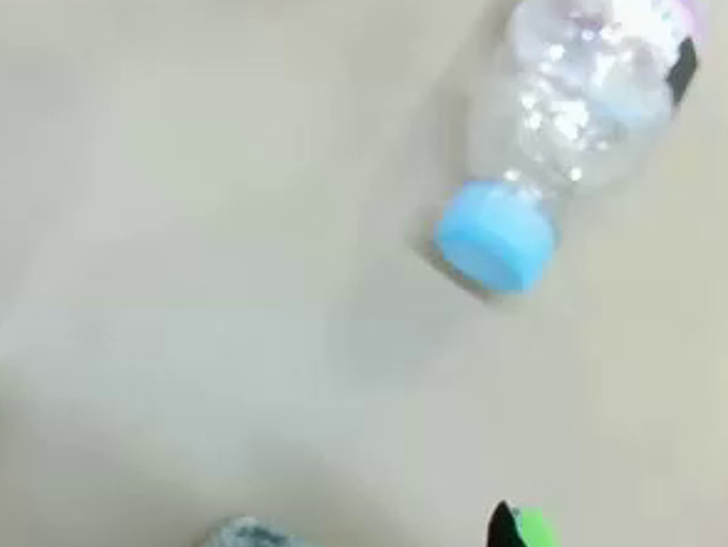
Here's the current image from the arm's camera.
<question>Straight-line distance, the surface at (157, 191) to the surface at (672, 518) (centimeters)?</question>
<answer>Around 19.7 cm.</answer>
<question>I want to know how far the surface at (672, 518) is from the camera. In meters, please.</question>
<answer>Around 0.286 m.</answer>
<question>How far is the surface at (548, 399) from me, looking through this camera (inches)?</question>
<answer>Around 11.0 in.</answer>
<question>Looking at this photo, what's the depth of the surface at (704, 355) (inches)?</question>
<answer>Around 11.8 in.</answer>
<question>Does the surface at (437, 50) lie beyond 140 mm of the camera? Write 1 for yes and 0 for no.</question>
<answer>1</answer>
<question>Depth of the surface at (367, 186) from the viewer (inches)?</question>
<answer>Around 10.7 in.</answer>
